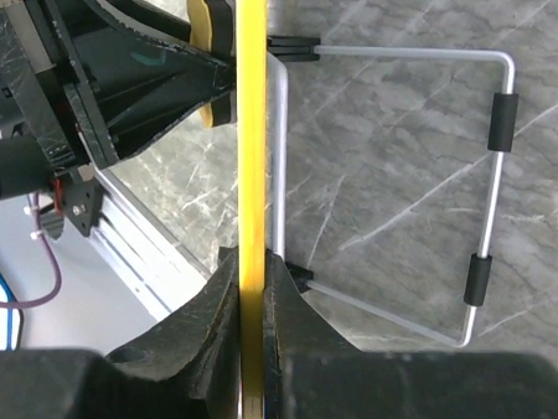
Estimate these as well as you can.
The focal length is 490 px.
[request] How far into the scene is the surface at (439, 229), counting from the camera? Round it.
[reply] The depth of the surface at (439, 229) is 10 inches.
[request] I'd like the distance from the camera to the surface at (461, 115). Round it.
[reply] From where the picture was taken, the surface at (461, 115) is about 9 inches away.
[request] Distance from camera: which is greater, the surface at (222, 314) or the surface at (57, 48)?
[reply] Comparing the surface at (57, 48) and the surface at (222, 314), the more distant object is the surface at (57, 48).
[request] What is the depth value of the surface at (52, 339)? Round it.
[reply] The camera's distance to the surface at (52, 339) comes out to 26 inches.
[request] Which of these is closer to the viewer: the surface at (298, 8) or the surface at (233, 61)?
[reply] Between the surface at (298, 8) and the surface at (233, 61), the lens is nearest to the surface at (233, 61).
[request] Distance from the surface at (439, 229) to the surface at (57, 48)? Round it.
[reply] The distance separating the surface at (57, 48) and the surface at (439, 229) is roughly 8 inches.
